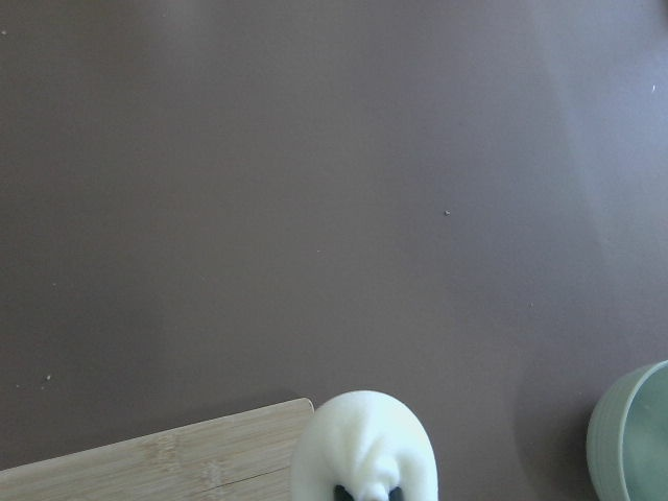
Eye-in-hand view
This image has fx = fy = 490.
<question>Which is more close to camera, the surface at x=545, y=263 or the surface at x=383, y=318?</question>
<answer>the surface at x=383, y=318</answer>
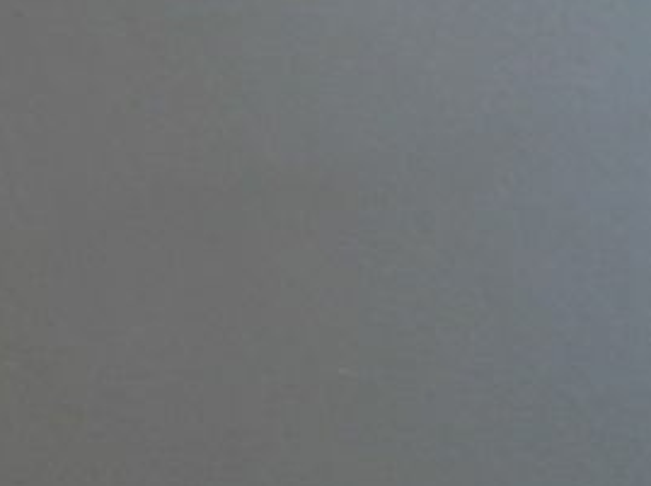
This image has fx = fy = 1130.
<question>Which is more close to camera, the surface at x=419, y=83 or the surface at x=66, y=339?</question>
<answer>the surface at x=66, y=339</answer>
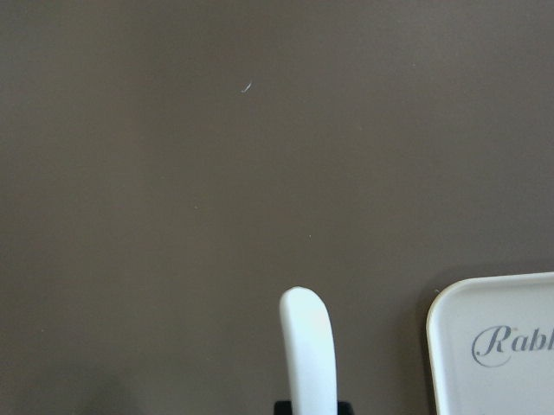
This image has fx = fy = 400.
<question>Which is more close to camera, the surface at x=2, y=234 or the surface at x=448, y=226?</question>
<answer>the surface at x=448, y=226</answer>
